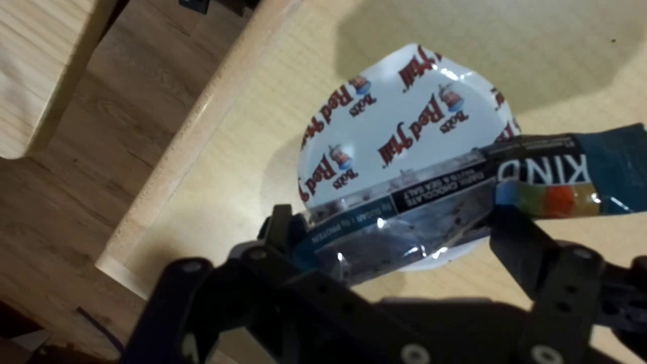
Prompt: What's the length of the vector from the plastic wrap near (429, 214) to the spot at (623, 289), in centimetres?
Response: My estimate is 6.1 centimetres.

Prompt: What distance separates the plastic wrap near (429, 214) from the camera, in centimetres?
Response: 14.3 centimetres.

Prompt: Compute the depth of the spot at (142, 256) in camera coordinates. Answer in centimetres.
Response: Its depth is about 28.4 centimetres.

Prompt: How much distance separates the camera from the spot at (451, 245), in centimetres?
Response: Around 15.7 centimetres.

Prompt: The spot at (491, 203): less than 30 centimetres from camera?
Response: Yep

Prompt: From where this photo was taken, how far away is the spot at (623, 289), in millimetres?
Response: Maybe 111 millimetres.

